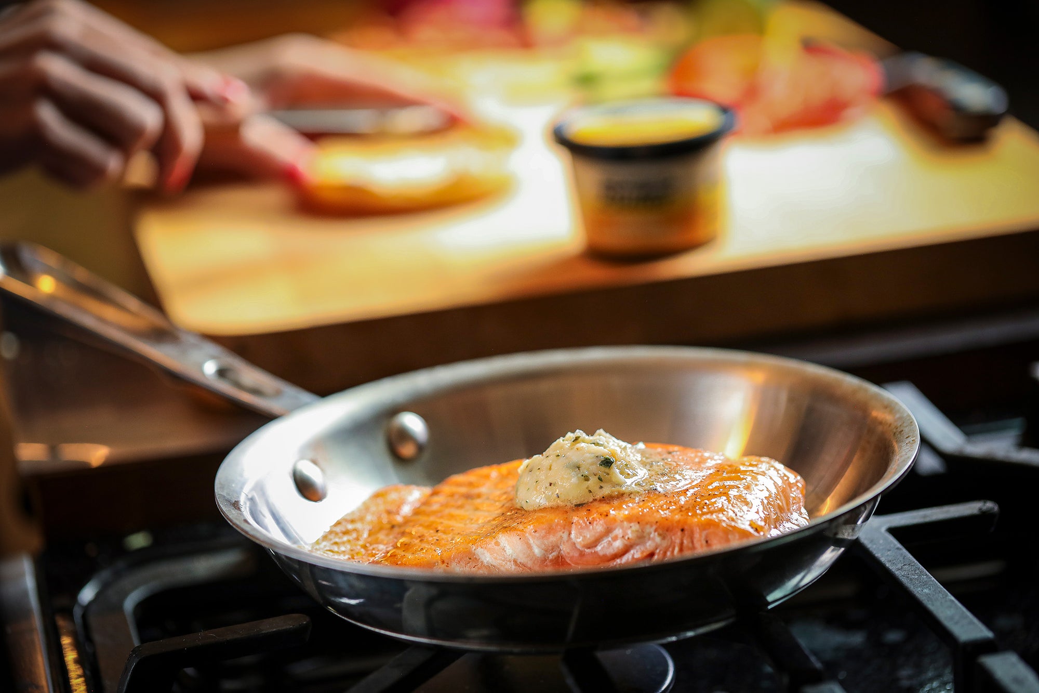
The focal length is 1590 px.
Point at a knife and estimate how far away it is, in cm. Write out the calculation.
Pixel: (363, 121)
Edges: (268, 113), (451, 121)
Apparent size = √((451 - 268)² + (121 - 113)²) = 183 px
Real size ≈ 10.4 cm
Distance = focal length × real size / apparent size = 1590 × 10.4 / 183 = 90.4 cm
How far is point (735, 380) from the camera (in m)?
0.543
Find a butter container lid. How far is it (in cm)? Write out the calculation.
Pixel: (644, 127)
Edges: (553, 133), (733, 121)
Apparent size = √((733 - 553)² + (133 - 121)²) = 180 px
Real size ≈ 8.4 cm
Distance = focal length × real size / apparent size = 1590 × 8.4 / 180 = 74.2 cm
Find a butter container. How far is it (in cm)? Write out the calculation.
Pixel: (646, 173)
Edges: (611, 254), (679, 100)
Apparent size = √((679 - 611)² + (254 - 100)²) = 168 px
Real size ≈ 7.5 cm
Distance = focal length × real size / apparent size = 1590 × 7.5 / 168 = 71.0 cm
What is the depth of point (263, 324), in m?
0.671
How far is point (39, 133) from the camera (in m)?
0.706
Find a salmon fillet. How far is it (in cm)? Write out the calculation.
Pixel: (570, 531)
Edges: (312, 547), (803, 501)
Apparent size = √((803 - 312)² + (547 - 501)²) = 493 px
Real size ≈ 15.0 cm
Distance = focal length × real size / apparent size = 1590 × 15.0 / 493 = 48.4 cm
